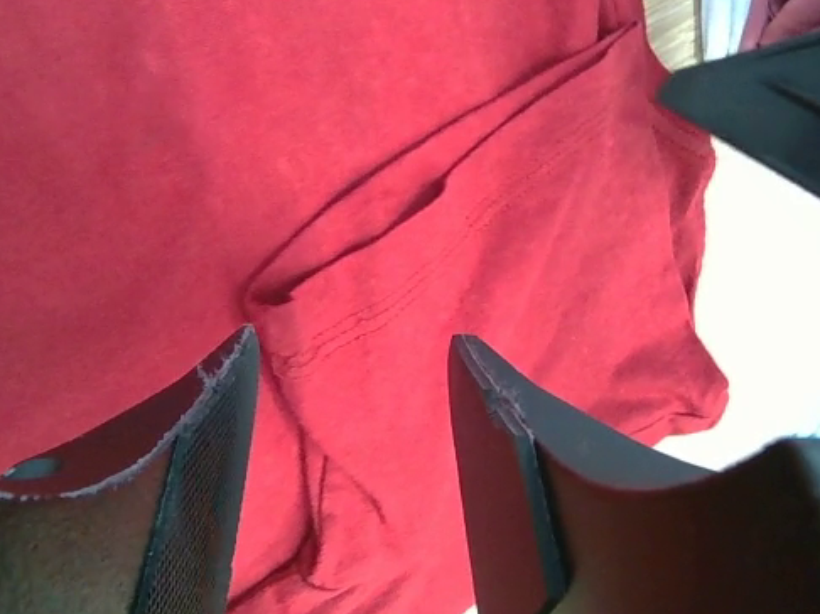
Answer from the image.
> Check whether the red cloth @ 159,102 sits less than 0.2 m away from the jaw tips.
yes
